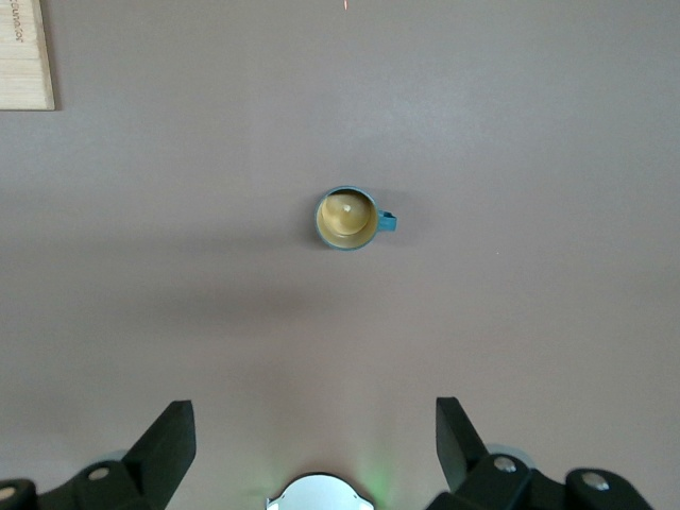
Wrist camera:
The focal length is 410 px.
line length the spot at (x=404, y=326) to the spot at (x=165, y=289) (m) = 0.381
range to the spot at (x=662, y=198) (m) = 0.598
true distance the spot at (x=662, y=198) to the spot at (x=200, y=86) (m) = 0.689
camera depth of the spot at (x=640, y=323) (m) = 0.642
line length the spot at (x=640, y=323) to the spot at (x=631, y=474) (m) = 0.278
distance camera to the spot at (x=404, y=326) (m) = 0.652
